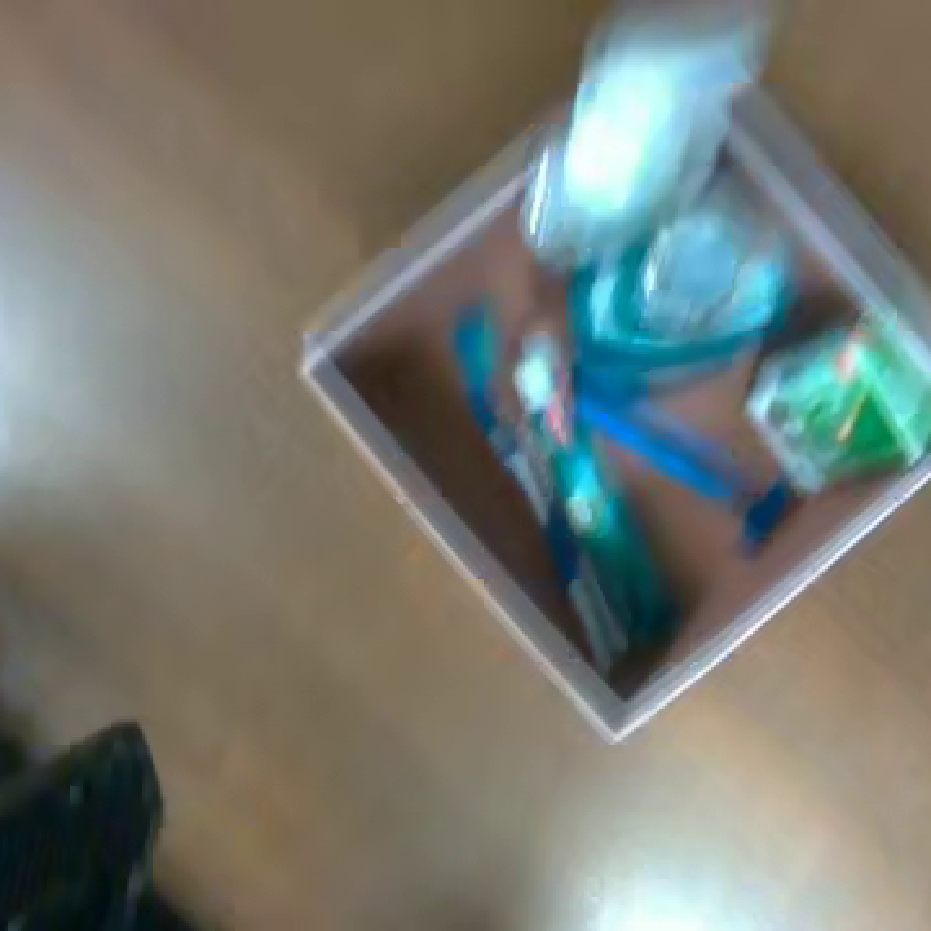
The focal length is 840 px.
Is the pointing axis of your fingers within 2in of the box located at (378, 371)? no
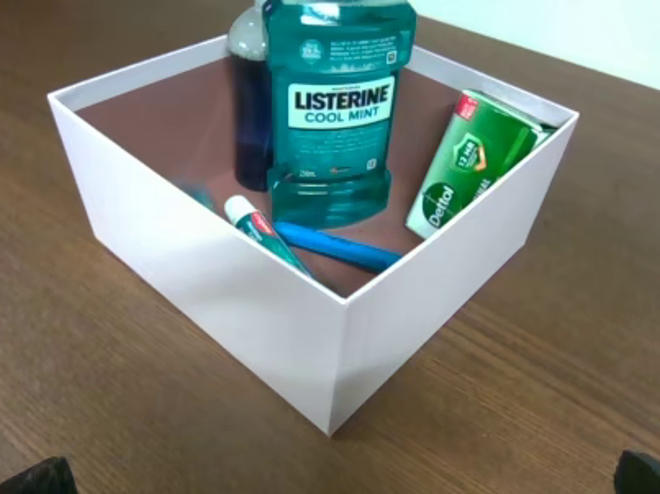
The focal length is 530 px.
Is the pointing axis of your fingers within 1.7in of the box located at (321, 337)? yes
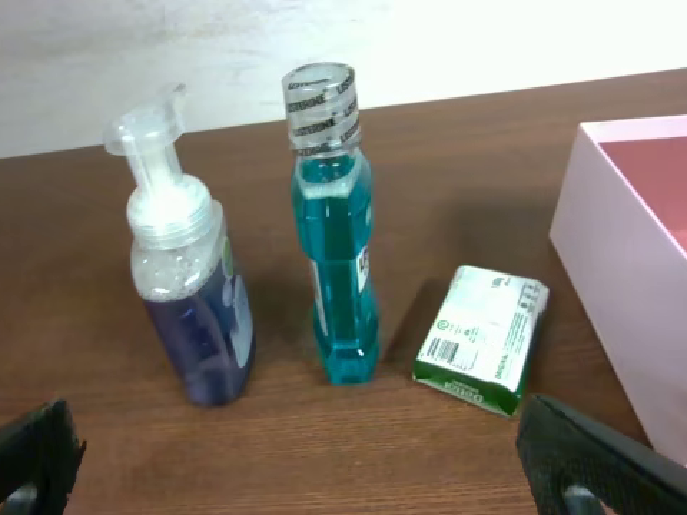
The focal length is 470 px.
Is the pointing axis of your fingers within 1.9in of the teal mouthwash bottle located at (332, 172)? yes
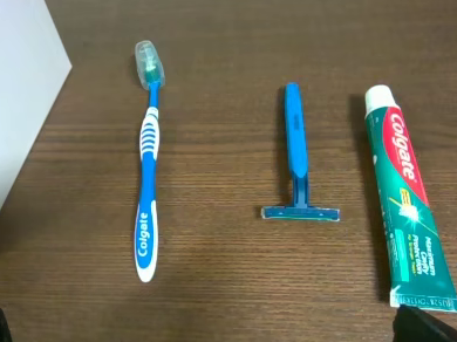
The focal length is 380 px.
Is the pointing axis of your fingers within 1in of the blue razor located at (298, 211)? no
